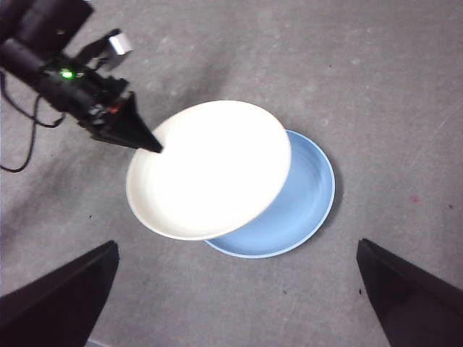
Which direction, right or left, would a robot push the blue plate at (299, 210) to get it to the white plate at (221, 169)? left
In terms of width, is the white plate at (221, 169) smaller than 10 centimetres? no
